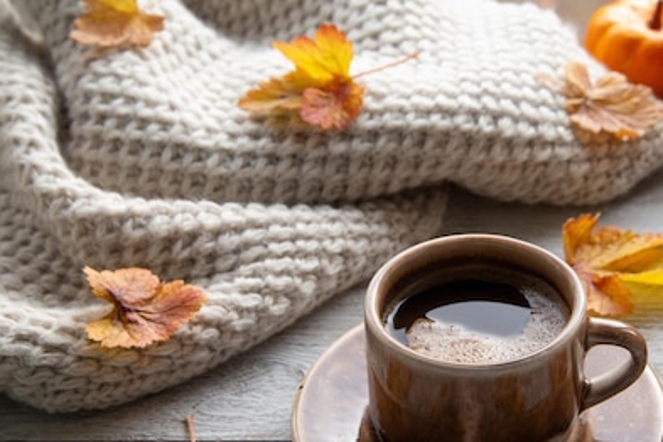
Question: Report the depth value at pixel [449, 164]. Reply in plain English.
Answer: Somewhere near 0.821 m.

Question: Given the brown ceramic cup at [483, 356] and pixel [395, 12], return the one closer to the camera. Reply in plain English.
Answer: Should be the brown ceramic cup at [483, 356].

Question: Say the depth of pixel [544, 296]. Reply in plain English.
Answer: Its depth is about 0.681 m.

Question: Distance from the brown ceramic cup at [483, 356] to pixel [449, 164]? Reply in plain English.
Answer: roughly 0.185 m

